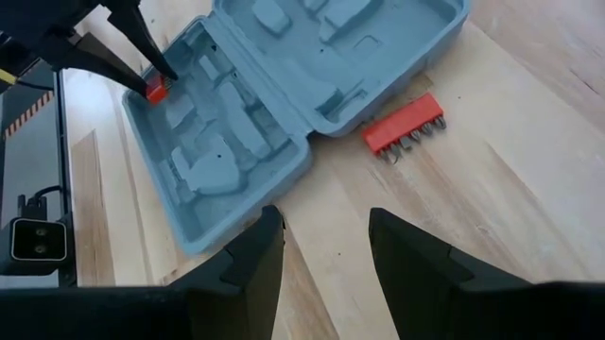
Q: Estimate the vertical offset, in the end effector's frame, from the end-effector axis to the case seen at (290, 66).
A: up by 4.8cm
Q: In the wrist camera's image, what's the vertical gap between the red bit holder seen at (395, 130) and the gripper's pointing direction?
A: up by 1.1cm
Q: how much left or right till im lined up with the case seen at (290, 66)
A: left by 1.9cm
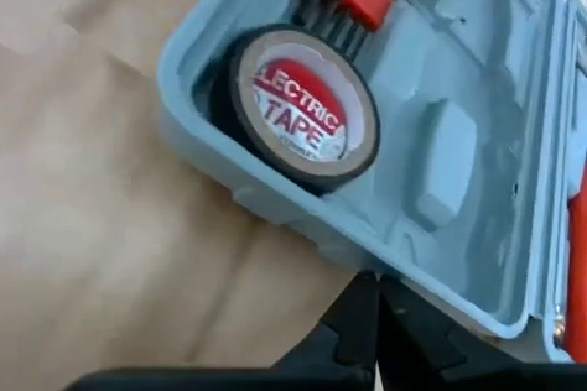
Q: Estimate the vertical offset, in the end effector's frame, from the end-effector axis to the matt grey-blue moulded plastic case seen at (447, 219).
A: up by 1.2cm
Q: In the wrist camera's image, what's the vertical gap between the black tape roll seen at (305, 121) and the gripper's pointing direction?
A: up by 4.5cm
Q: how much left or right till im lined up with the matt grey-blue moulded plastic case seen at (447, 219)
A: right by 2.4cm
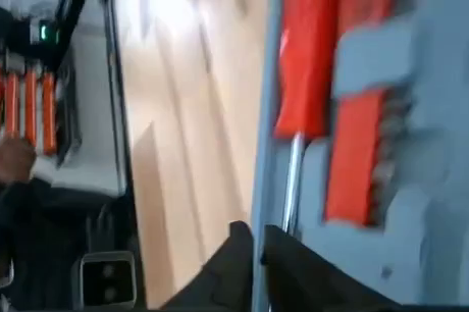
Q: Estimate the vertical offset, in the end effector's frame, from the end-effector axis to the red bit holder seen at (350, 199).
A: up by 0.6cm
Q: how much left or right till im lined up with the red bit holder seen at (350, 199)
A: right by 3.5cm
